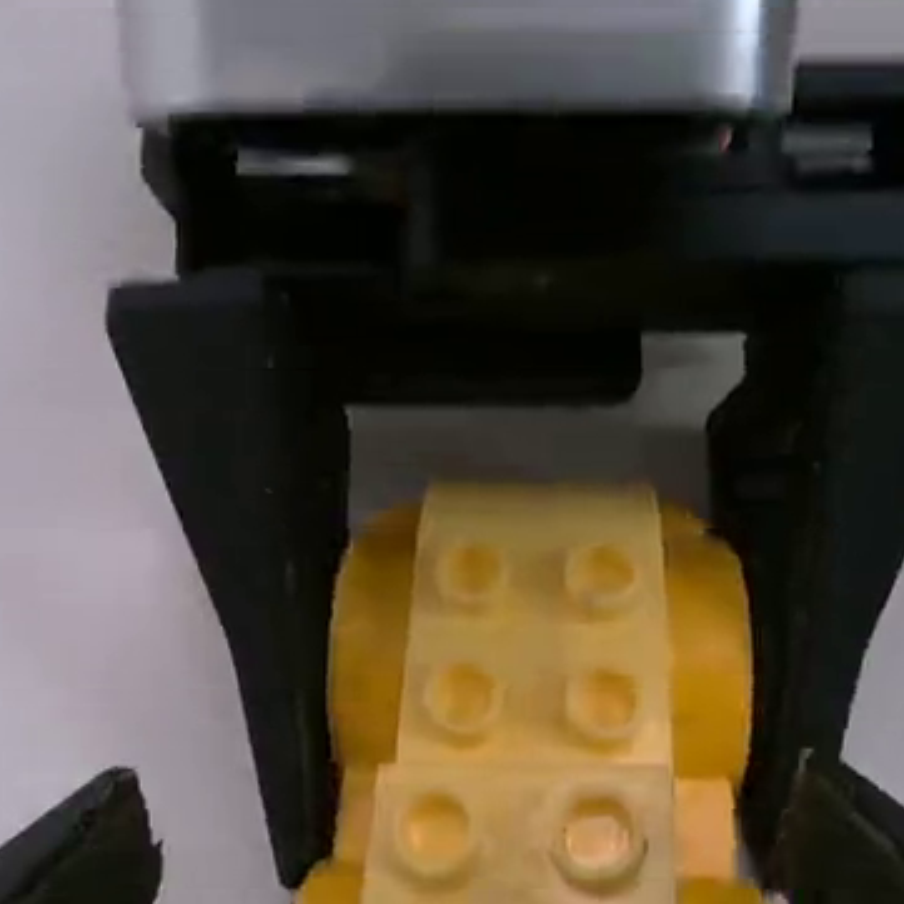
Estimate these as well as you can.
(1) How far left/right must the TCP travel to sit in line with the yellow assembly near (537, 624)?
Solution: 0.009 meters right.
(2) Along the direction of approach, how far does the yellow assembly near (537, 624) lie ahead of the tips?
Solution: ~0.030 meters.
